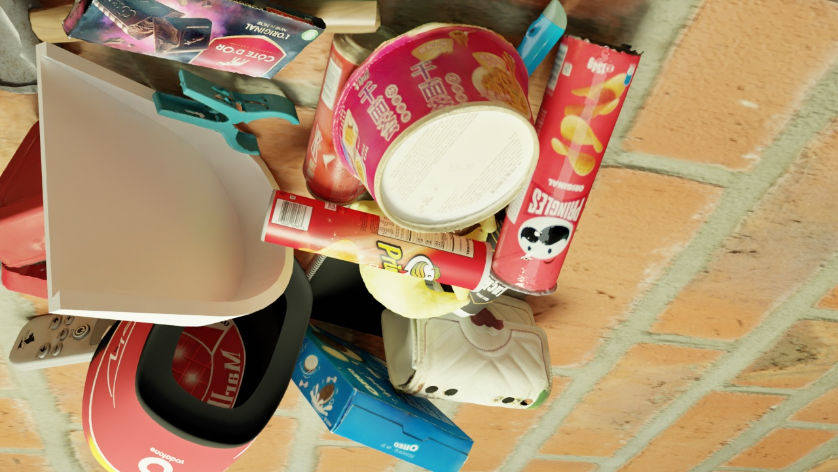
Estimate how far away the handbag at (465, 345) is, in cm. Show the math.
Edges: (385, 351), (549, 351)
Physical size parallel to the image plane ≈ 20.5 cm
Apparent size = 549 − 385 = 164 px
Focal length ≈ 600 px
Depth = focal length × physical size ÷ apparent size = 600 × 20.5 ÷ 164 = 75.0 cm
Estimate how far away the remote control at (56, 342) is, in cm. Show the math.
Edges: (9, 361), (115, 321)
Physical size parallel to the image plane ≈ 14.2 cm
Apparent size = √((115 − 9)² + (361 − 321)²) = 113 px
Depth = focal length × physical size ÷ apparent size = 600 × 14.2 ÷ 113 = 75.4 cm
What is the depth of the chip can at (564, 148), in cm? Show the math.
Edges: (602, 44), (520, 291)
Physical size parallel to the image plane ≈ 23.9 cm
Apparent size = √((602 − 520)² + (291 − 44)²) = 260 px
Depth = focal length × physical size ÷ apparent size = 600 × 23.9 ÷ 260 = 55.2 cm
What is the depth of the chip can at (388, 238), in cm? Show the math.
Edges: (266, 215), (489, 268)
Physical size parallel to the image plane ≈ 22.2 cm
Apparent size = √((489 − 266)² + (268 − 215)²) = 229 px
Depth = focal length × physical size ÷ apparent size = 600 × 22.2 ÷ 229 = 58.2 cm
